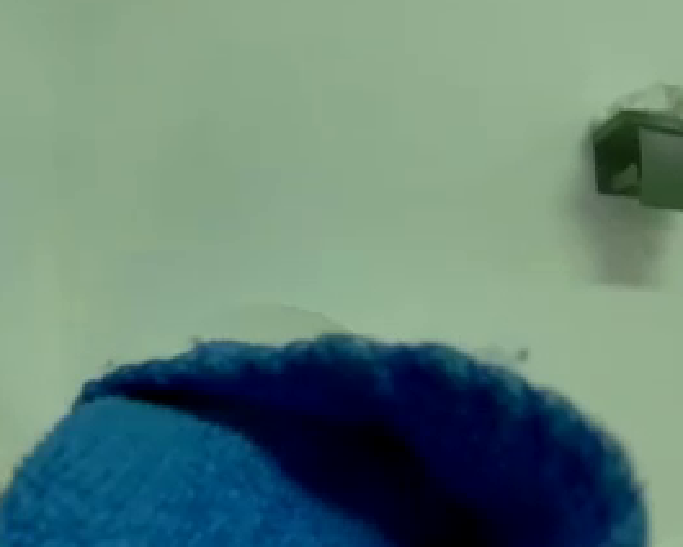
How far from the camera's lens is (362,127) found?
65.1cm

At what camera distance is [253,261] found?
2.171ft

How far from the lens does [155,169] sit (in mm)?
694

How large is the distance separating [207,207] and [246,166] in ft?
0.33

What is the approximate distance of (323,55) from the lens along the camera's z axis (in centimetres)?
66.5

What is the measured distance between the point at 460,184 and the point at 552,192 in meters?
0.15

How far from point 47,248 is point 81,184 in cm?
16.1

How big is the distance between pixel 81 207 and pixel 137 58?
1.133ft

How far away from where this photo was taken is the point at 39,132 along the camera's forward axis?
2.217 ft

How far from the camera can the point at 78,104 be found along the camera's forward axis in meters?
0.72

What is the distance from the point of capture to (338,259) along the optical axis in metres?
0.65

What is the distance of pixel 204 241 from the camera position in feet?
2.21

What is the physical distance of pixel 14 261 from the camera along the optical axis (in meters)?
0.60

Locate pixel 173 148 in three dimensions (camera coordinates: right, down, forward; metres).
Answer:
(-0.309, -0.248, 0.690)

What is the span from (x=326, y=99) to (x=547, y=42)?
395 millimetres

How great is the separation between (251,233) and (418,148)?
0.31m

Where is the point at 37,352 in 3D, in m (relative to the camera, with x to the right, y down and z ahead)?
(-0.628, 0.152, 0.639)

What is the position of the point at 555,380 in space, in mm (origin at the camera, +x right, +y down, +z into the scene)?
(347, 159, 598)
